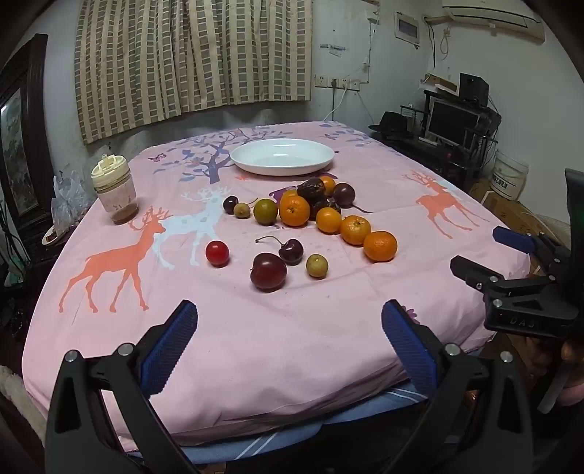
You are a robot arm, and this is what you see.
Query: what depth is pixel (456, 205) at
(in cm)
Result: 38.9
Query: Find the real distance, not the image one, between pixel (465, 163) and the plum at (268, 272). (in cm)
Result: 125.1
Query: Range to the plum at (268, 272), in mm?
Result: 229
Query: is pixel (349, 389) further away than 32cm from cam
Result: No.
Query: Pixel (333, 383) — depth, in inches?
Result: 6.2
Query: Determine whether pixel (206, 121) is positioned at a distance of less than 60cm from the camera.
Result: No.
